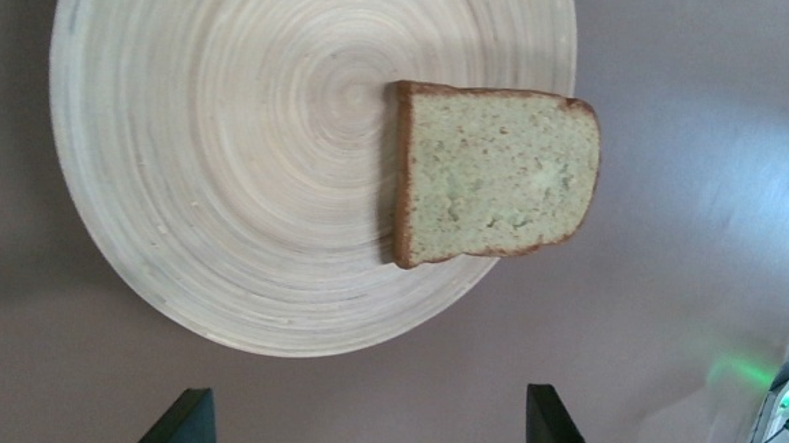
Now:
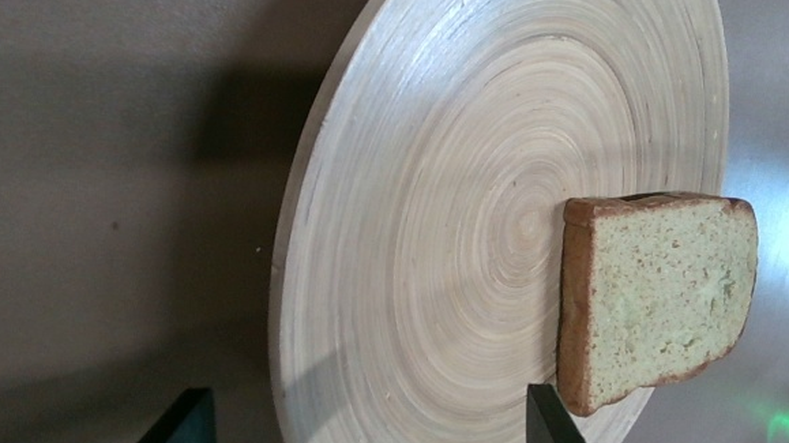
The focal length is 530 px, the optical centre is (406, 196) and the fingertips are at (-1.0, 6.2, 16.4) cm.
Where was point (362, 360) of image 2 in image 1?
[162, 166]
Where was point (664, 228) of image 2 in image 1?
[490, 114]
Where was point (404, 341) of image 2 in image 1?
[213, 165]
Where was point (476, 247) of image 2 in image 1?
[294, 104]
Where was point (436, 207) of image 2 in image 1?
[244, 61]
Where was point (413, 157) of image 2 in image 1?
[208, 11]
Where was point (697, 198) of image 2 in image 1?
[532, 93]
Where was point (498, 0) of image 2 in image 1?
out of view
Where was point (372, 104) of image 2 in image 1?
out of view
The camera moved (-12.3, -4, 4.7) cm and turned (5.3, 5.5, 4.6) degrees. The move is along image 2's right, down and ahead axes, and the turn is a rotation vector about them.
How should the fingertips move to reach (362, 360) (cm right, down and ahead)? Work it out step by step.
Same point in image 1: (162, 166)
Lens distortion: small
With the camera's turn undone = (162, 166) rotated by (-5.3, -5.5, -4.6) degrees = (97, 238)
Shift in x = 97 − 362 = -265 px
Pixels from centre = 97 − 406 = -309 px
Depth = (focal length × move right − pixels from centre × move ahead) / shift = (530 × (-12.3) − (-309) × 4.7) / (-265) = (-6519 − (-1452.3)) / (-265) = -5066.7 / (-265) = 19.1 cm
Right of the camera = (x − centre x) × depth / focal length = (362 − 406) × 19.1 / 530 = -1.6 cm
Down from the camera = (y − centre y) × depth / focal length = (360 − 196) × 19.1 / 530 = 5.9 cm
From the fingertips = (right, down, depth) − fingertips = (-1.6, 5.9, 19.1) − (-1.0, 6.2, 16.4) = (-0.6, -0.3, 2.7) cm
Between the fingers? no
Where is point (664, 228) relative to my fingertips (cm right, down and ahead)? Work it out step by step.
Same point in image 1: (490, 114)
Lens distortion: small
With the camera's turn undone = (490, 114) rotated by (-5.3, -5.5, -4.6) degrees = (433, 160)
Shift in x = 433 − 664 = -231 px
Pixels from centre = 433 − 406 = 27 px
Depth = (focal length × move right − pixels from centre × move ahead) / shift = (530 × (-12.3) − 27 × 4.7) / (-231) = (-6519 − 126.9) / (-231) = -6645.9 / (-231) = 28.8 cm
Right of the camera = (x − centre x) × depth / focal length = (664 − 406) × 28.8 / 530 = 14.0 cm
Down from the camera = (y − centre y) × depth / focal length = (228 − 196) × 28.8 / 530 = 1.7 cm
From the fingertips = (right, down, depth) − fingertips = (14.0, 1.7, 28.8) − (-1.0, 6.2, 16.4) = (15.0, -4.5, 12.4) cm
Between the fingers? no
